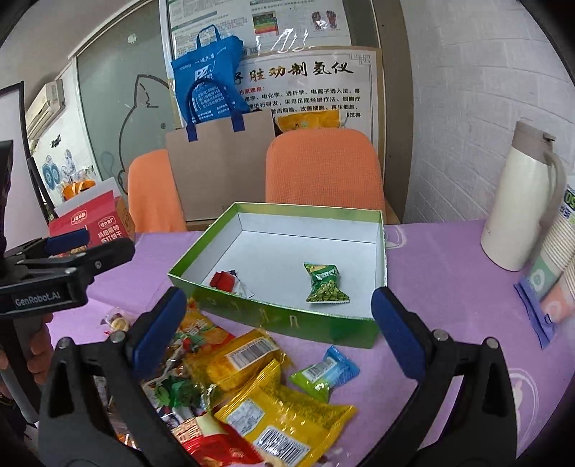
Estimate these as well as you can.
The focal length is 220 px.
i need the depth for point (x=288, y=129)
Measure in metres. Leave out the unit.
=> 0.873
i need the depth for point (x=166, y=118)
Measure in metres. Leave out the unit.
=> 0.965
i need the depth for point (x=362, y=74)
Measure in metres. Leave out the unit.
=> 0.704
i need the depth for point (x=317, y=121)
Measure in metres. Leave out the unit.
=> 0.826
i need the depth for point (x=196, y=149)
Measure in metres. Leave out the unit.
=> 0.739
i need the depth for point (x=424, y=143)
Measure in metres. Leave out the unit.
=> 0.702
